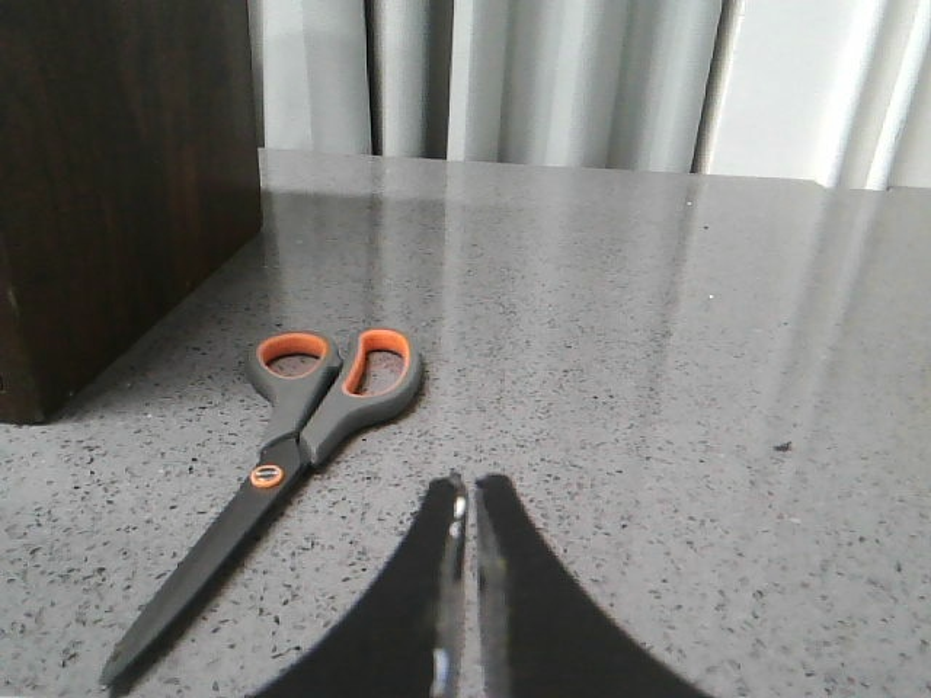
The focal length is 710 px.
**Say whether the arm needs to shift left or right to align with the scissors at 309,423. Use a full sentence.**
For alignment with the scissors at 309,423, the direction of travel is left.

**How far forward of the tool tip is the scissors at 309,423, along the tool axis? Use a full sentence.**
In the pointing direction, the distance still to close between the jaws and the scissors at 309,423 is 5.7 in.

